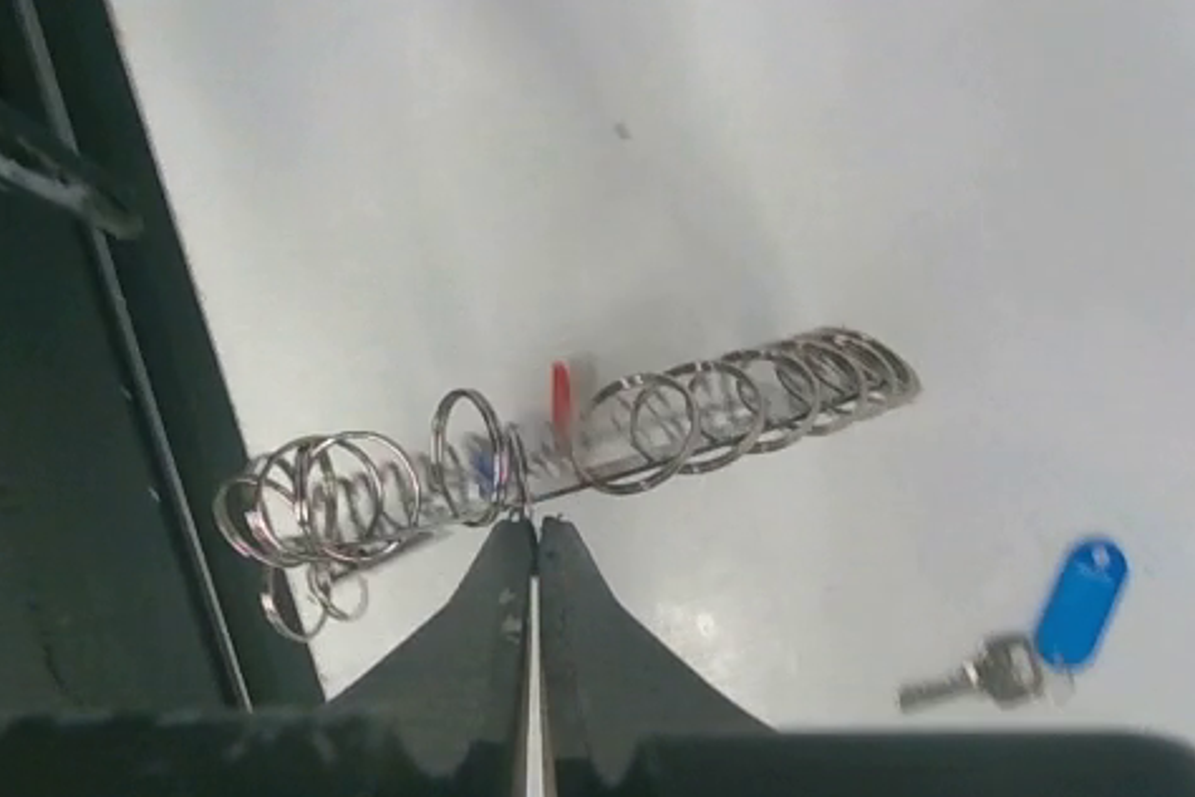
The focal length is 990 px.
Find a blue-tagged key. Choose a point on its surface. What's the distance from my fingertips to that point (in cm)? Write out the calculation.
Where the fingertips would meet: pixel (533, 540), depth ≈ 14.9 cm
Blue-tagged key: pixel (1075, 619), depth ≈ 34.4 cm
Forward = object depth - fingertip depth = 34.4 - 14.9 = 19.5 cm
Right of the fingertips ≈ 18.9 cm
Down from the fingertips ≈ 5.1 cm
Total distance = sqrt(forward^2 + right^2 + down^2) = sqrt(19.5^2 + 18.9^2 + 5.1^2) = 27.6 cm
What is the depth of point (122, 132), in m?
0.375
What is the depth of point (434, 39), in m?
0.363
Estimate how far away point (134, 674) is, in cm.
37.4
